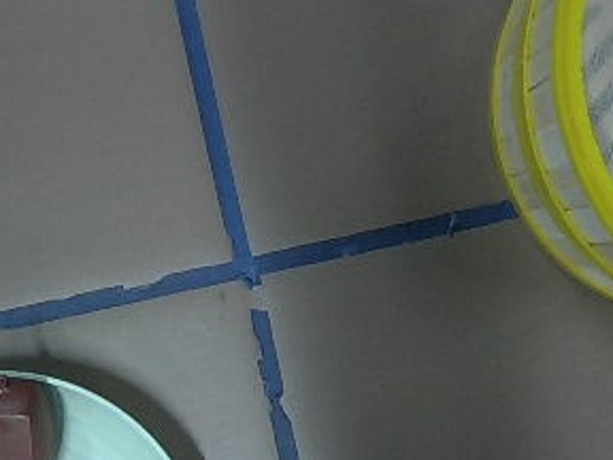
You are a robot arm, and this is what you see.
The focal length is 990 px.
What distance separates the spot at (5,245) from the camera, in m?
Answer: 0.497 m.
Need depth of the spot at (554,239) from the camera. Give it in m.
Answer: 0.476 m.
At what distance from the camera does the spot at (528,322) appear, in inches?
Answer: 19.7 in.
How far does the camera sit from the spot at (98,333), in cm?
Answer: 49.7 cm.
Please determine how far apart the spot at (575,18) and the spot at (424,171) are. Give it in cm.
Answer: 13.2 cm.
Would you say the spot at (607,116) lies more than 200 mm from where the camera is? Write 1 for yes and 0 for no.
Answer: 1
